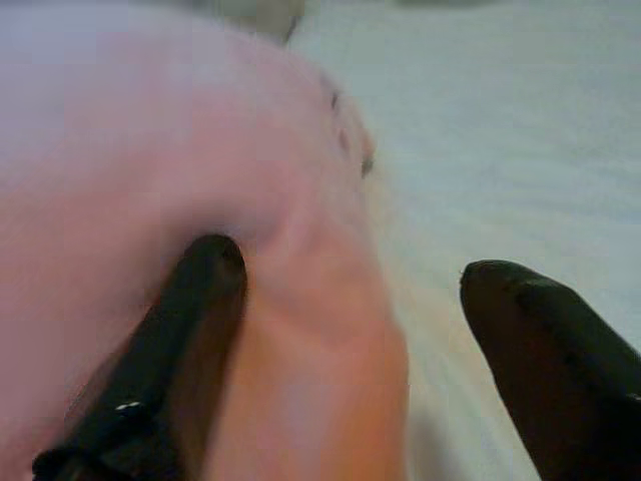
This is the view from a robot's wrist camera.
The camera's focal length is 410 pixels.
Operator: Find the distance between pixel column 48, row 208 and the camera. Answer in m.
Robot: about 0.089 m
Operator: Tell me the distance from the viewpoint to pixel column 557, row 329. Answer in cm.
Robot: about 6.8 cm
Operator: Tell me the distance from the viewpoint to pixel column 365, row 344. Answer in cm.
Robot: about 9.9 cm
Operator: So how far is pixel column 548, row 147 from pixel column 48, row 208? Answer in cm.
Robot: about 34.5 cm
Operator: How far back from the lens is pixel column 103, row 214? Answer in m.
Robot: about 0.092 m
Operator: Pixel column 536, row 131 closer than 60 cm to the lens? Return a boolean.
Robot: true
